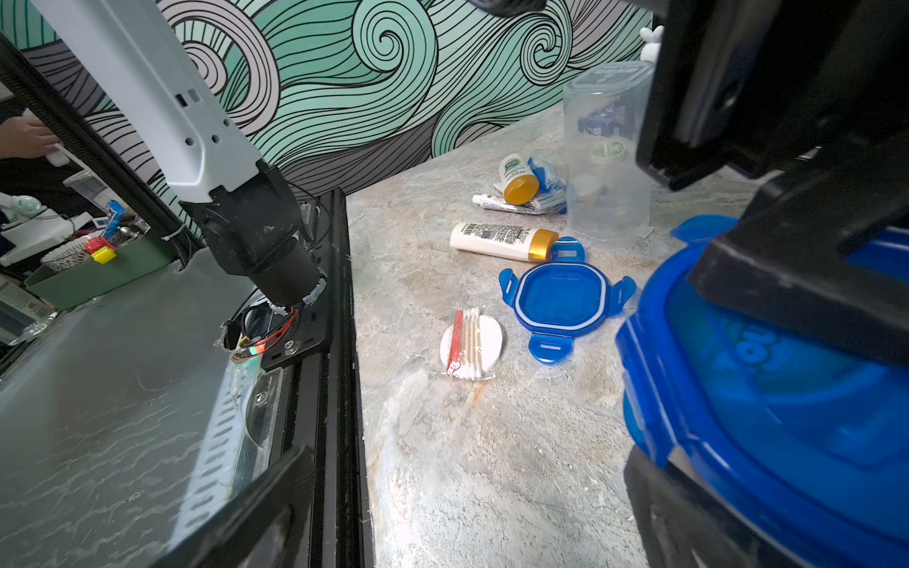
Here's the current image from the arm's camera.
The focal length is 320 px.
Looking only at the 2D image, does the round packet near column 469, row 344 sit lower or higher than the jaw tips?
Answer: higher
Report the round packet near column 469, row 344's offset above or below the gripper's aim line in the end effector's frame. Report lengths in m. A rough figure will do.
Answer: 0.09 metres down
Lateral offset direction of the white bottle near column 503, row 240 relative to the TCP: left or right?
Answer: right
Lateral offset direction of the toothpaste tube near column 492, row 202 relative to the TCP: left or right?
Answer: right
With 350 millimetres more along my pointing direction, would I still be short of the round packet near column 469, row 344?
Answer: no
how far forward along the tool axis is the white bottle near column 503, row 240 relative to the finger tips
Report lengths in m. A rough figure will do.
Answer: 0.26 metres
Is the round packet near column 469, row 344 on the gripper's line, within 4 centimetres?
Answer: no
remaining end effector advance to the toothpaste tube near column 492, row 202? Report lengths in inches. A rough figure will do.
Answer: 14 inches
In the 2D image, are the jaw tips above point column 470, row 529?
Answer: yes
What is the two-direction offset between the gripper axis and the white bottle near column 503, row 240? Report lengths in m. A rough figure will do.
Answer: 0.04 metres right / 0.03 metres down
